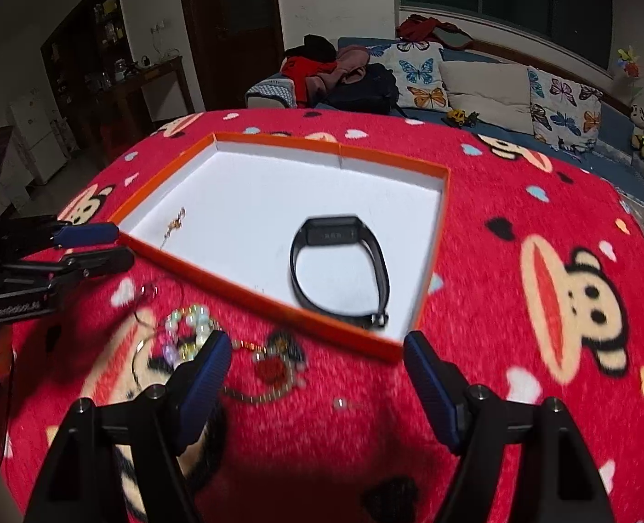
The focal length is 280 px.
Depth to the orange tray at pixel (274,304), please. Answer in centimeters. 16.0 centimeters
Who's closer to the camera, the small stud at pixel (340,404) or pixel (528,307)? the small stud at pixel (340,404)
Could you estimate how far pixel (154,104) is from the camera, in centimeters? 222.0 centimeters
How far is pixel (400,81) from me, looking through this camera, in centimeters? 129.3 centimeters
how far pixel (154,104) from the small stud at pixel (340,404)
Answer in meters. 3.214 meters
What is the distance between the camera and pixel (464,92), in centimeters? 124.9 centimeters
